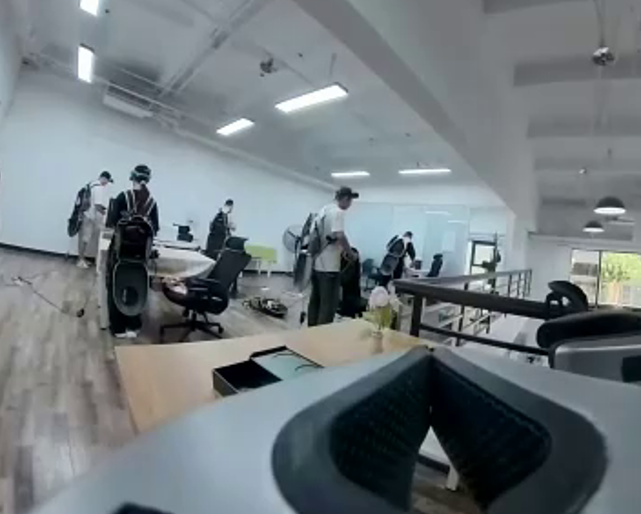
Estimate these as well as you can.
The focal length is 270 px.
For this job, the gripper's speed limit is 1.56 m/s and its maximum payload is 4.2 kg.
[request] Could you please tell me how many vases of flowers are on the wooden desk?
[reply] There is one vase of flowers on the desk.
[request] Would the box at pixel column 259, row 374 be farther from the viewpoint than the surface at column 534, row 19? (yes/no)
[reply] No
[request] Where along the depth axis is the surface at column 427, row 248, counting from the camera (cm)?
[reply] About 528 centimetres
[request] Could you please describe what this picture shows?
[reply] It shows a bright office with white walls and a wood-look floor, where several people wearing backpack-like gear stand around desks and chairs, with a wooden desk holding an open black box and a small vase of flowers nearer the camera.
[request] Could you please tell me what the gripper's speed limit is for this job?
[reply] 1.56 m/s
